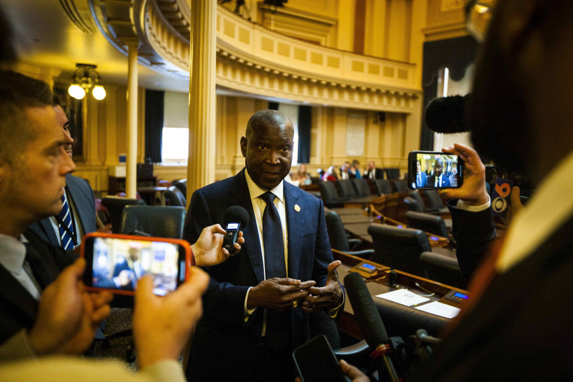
Pick the nearer of the spot at (x=450, y=176) and the white paper on desk near (x=403, y=297).
A: the spot at (x=450, y=176)
B: the white paper on desk near (x=403, y=297)
A
Compared with the man with striped tie near (x=71, y=203), is the spot at (x=489, y=59) farther from the camera?
A: No
B: Yes
A
How far does the blue and white striped tie near (x=67, y=223) sit from the man with striped tie near (x=71, y=203)?
A: 0.17 meters
B: 0.11 meters
B
Is it the spot at (x=570, y=84) or the blue and white striped tie near (x=67, y=223) that's farther from the camera?
A: the spot at (x=570, y=84)
B: the blue and white striped tie near (x=67, y=223)
B
Estimate how far from the lens the spot at (x=18, y=192) is.
A: 0.57 meters
B: 1.23 meters
B
How far is the spot at (x=18, y=192) away from the white paper on desk near (x=403, y=297)?
A: 1.95 meters
B: 0.93 meters
A
